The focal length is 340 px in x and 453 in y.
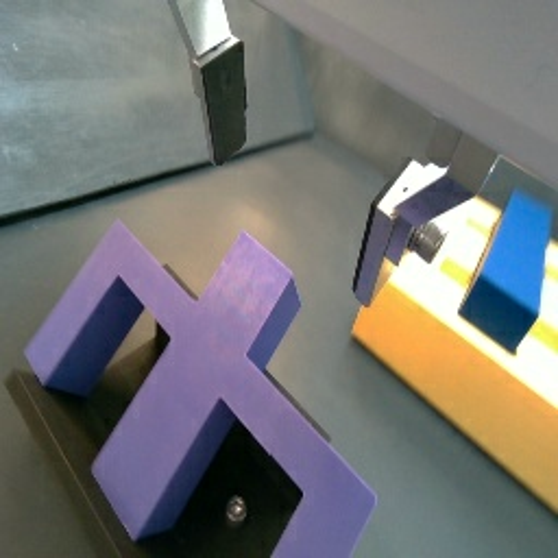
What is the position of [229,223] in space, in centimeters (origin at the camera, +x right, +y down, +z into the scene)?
(-4.4, -4.2, 34.6)

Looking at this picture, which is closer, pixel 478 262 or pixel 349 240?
pixel 478 262

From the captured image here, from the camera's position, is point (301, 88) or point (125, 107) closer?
point (125, 107)

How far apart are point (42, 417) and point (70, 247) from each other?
154 mm

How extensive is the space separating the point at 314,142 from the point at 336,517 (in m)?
0.511

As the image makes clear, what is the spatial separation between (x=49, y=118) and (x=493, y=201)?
0.513 metres

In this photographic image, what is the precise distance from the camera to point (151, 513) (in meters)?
0.129

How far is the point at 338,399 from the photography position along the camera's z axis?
0.236 meters

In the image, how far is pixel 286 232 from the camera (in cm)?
36.2

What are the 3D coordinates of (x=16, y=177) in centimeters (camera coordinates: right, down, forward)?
(-20.2, -6.0, 26.6)

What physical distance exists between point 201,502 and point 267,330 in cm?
7.6

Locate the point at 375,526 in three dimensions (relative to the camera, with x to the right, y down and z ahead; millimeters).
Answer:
(57, 103, 186)

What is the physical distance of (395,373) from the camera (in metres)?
0.263

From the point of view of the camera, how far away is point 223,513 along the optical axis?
165mm

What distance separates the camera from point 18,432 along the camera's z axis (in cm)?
17.1

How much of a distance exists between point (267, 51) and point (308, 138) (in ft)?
0.398

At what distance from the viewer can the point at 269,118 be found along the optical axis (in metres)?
0.499

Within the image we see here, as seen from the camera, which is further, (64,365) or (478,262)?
(478,262)

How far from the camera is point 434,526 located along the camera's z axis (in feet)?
0.637

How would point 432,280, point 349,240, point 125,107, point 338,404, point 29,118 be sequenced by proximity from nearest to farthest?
point 338,404, point 432,280, point 29,118, point 125,107, point 349,240

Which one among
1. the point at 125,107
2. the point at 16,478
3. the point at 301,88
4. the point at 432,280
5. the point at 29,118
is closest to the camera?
the point at 16,478

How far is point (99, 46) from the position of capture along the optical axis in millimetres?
330

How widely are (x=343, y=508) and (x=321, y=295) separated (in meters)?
0.198
